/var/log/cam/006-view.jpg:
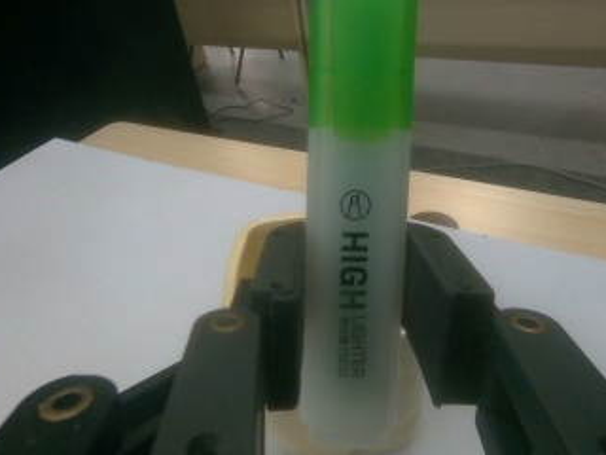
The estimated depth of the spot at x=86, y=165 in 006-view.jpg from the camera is 519 millimeters.
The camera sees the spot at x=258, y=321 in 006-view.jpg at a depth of 71 millimeters.
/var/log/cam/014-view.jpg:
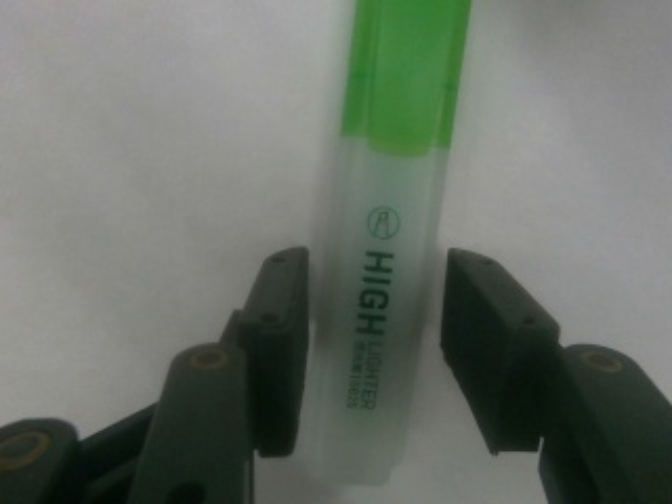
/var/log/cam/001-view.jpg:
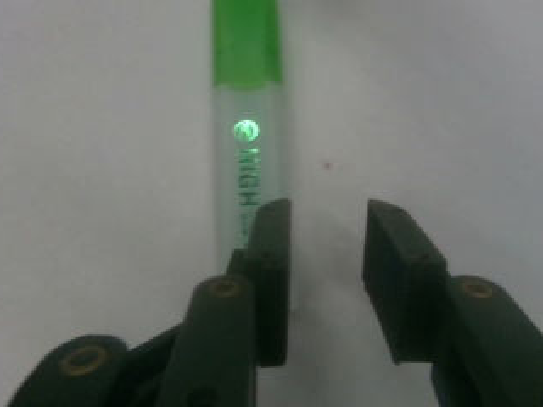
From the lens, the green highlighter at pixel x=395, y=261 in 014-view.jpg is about 92 millimeters away.
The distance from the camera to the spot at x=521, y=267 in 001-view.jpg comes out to 131 millimeters.
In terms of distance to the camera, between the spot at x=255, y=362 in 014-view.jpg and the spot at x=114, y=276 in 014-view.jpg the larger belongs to the spot at x=114, y=276 in 014-view.jpg.
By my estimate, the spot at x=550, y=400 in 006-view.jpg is 52 millimeters from the camera.
